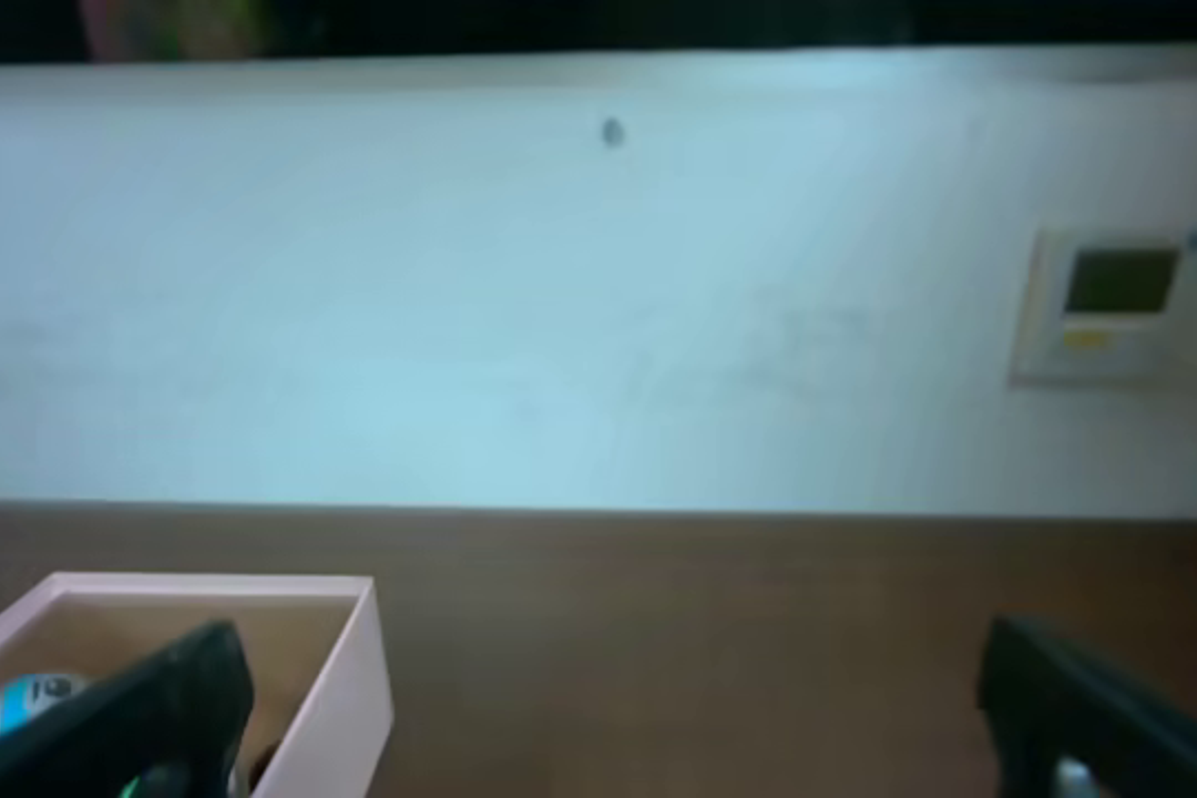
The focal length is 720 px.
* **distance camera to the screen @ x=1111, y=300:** 0.571 m
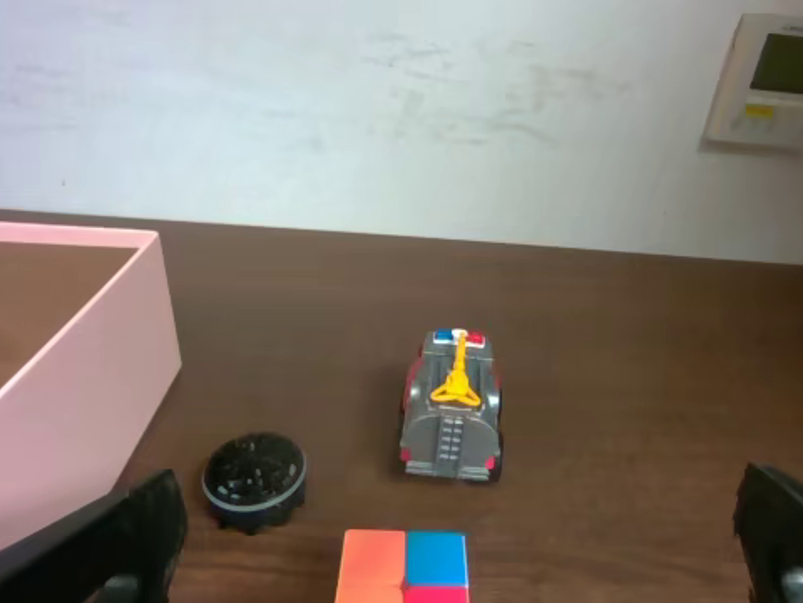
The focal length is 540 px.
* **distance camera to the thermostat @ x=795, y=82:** 0.544 m
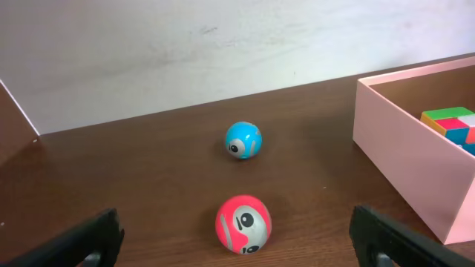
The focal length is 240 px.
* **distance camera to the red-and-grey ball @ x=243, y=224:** 0.227 m
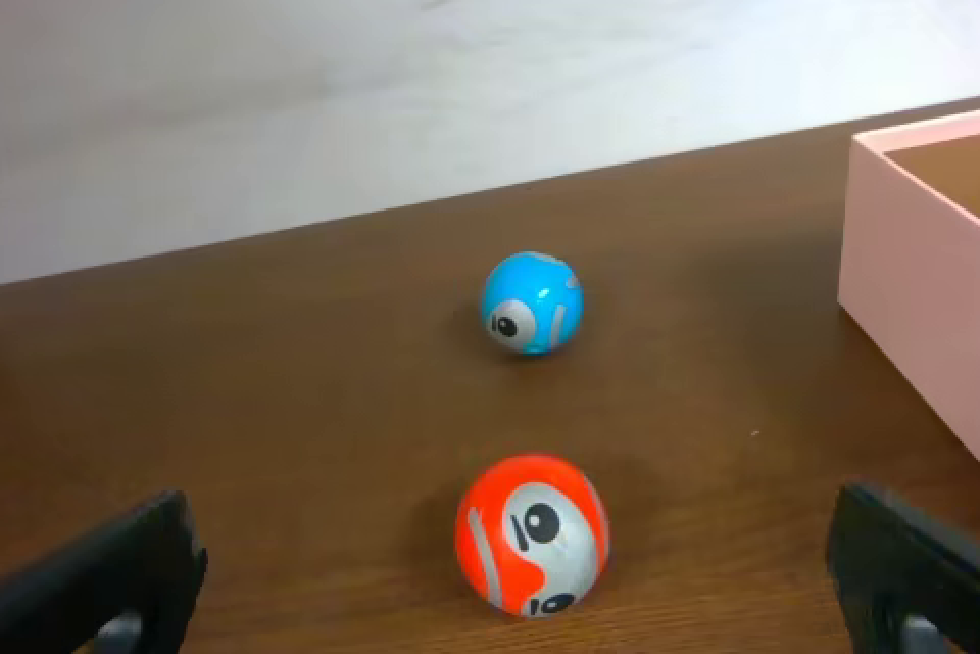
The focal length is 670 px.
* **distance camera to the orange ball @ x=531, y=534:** 0.226 m
